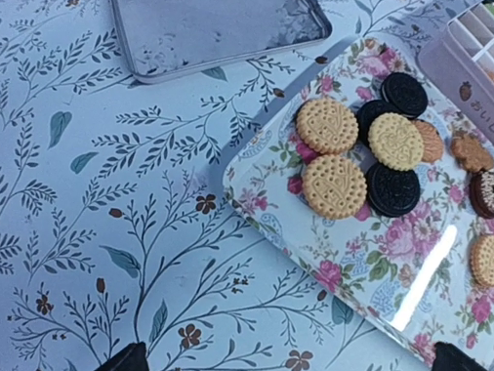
**Question:** Suppose a hand presses on the camera-view left side of the brown flower-shaped cookie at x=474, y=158 and shoves it sideways; will the brown flower-shaped cookie go away from the gripper or toward the gripper?
(A) away from the gripper
(B) toward the gripper
**Answer:** (A)

**Question:** When adding a border on one side to centre the floral tray at x=399, y=270, which side gets the border, right or left?
(A) right
(B) left
**Answer:** (A)

